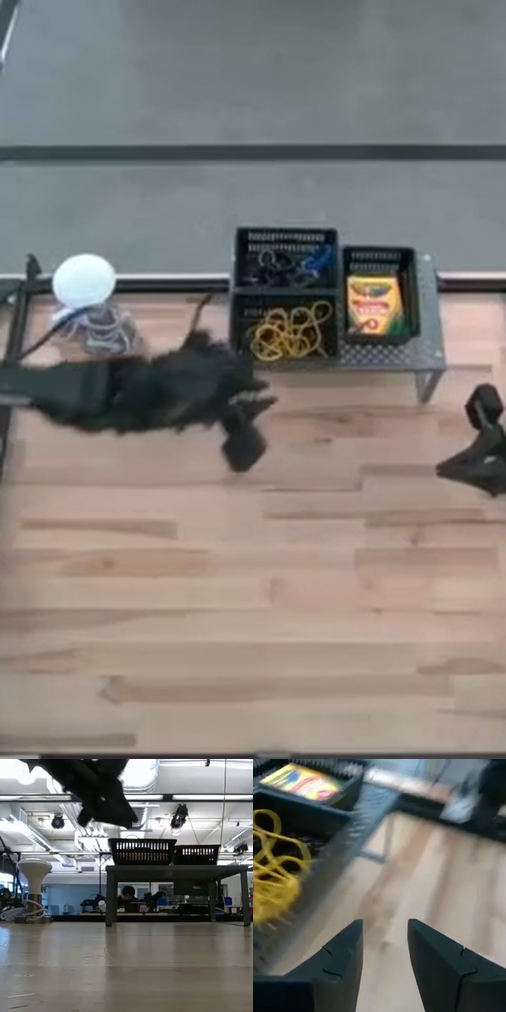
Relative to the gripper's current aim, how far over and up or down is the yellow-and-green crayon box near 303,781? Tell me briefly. The offset is 8.7 cm left and 8.2 cm up.
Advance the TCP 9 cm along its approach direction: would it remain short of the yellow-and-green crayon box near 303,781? yes
